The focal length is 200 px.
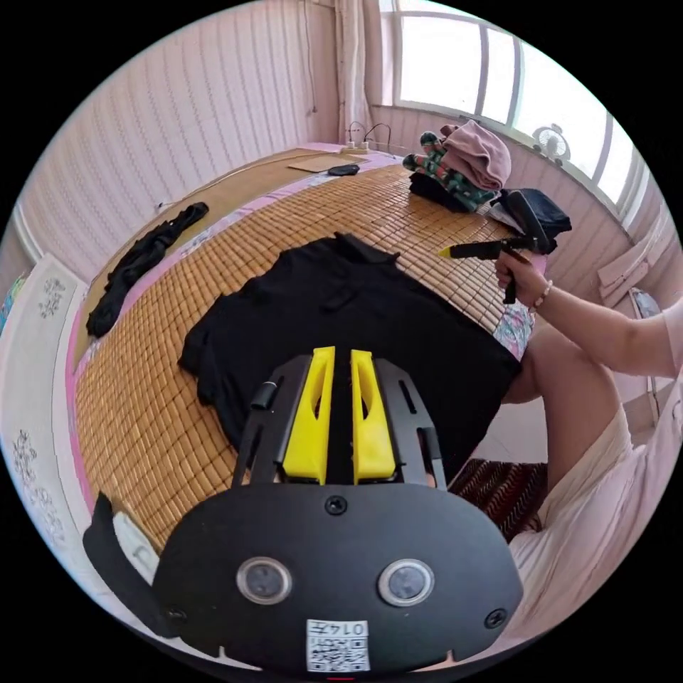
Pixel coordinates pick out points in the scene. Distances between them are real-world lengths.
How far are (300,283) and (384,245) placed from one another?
0.745 ft

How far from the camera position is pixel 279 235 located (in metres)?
0.476

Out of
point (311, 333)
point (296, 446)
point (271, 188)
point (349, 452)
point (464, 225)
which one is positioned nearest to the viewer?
point (296, 446)

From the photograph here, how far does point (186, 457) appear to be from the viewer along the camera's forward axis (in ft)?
0.809

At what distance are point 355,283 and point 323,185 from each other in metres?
0.579

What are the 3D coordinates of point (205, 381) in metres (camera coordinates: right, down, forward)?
(-0.233, 0.055, 0.289)

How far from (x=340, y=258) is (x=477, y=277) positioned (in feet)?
1.057

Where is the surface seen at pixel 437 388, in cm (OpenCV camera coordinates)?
(14.7, 6.2, 29.1)

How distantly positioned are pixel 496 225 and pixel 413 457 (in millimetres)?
826

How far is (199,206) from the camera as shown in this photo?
619mm

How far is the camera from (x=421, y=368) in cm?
30.5

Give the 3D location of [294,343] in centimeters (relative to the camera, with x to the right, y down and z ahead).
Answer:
(-8.2, -0.9, 33.0)

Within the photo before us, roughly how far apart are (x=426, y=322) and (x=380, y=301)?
0.092 metres

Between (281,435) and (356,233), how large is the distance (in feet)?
1.690

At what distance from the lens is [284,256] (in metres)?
0.428

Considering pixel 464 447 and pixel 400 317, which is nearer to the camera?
pixel 464 447

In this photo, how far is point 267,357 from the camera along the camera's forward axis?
321mm

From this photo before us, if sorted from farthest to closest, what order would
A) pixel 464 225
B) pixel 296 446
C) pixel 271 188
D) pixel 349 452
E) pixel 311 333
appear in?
pixel 271 188, pixel 464 225, pixel 311 333, pixel 349 452, pixel 296 446

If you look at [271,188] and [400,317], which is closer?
[400,317]

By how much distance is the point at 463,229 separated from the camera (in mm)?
477

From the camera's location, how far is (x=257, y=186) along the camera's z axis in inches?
27.31

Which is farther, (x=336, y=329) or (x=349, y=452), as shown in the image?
(x=336, y=329)

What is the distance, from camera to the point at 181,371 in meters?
0.315
